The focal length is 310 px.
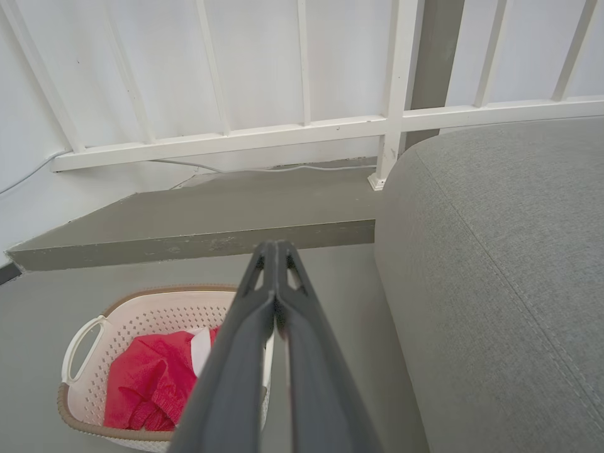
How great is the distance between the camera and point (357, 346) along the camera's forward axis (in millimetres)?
551

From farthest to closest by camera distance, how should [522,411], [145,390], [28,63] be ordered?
[28,63] > [145,390] > [522,411]

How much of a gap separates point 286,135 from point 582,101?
68.4 cm

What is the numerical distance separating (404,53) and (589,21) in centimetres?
38.9

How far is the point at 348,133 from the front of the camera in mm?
745

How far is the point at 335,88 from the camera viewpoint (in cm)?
92.8

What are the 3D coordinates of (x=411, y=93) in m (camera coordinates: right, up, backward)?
(0.327, 0.402, -0.966)

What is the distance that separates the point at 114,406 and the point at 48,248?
52.1 centimetres

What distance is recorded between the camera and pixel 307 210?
775mm

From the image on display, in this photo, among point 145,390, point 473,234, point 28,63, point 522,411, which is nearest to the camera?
point 522,411

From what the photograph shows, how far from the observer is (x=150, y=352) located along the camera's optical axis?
470 mm

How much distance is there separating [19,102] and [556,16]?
125.5 centimetres

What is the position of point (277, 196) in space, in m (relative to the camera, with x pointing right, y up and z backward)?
(-0.069, 0.082, -0.842)

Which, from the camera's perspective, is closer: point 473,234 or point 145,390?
point 473,234

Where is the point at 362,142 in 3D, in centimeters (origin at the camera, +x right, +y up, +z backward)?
(18.3, 26.1, -98.2)

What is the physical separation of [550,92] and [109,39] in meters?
1.07

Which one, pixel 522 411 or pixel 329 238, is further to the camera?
pixel 329 238

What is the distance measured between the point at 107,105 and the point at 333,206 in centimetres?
65.9

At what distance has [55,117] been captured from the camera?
674 mm

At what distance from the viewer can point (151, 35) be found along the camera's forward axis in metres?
0.77

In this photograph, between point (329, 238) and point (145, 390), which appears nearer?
point (145, 390)

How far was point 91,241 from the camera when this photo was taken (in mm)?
718

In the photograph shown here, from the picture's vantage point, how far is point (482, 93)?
28.93 inches
